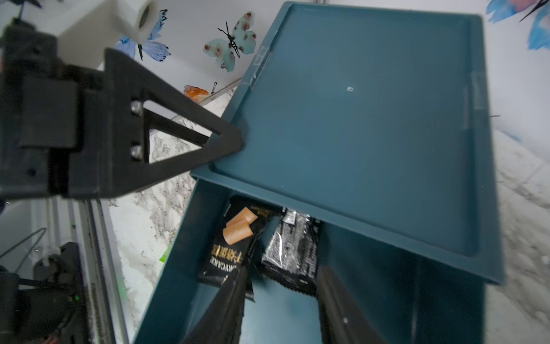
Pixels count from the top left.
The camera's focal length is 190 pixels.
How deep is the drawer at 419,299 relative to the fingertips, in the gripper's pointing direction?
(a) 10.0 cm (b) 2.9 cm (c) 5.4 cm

(b)

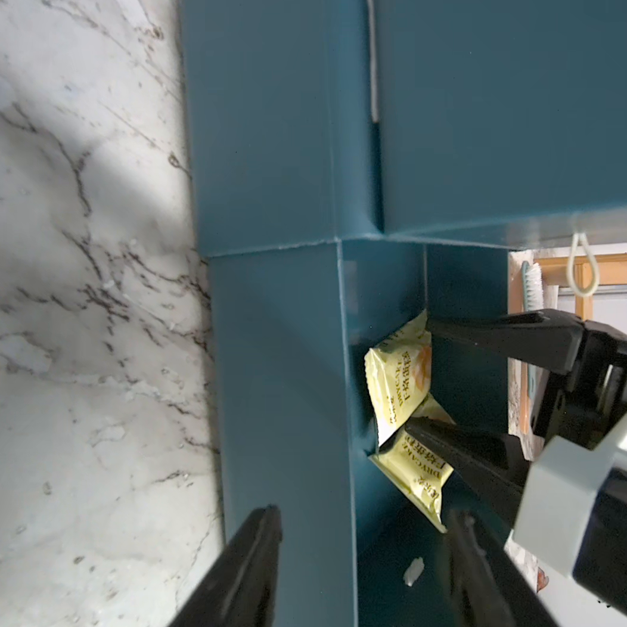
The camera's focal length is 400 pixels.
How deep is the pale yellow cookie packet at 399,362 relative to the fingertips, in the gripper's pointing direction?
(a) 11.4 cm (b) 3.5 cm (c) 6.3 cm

(a)

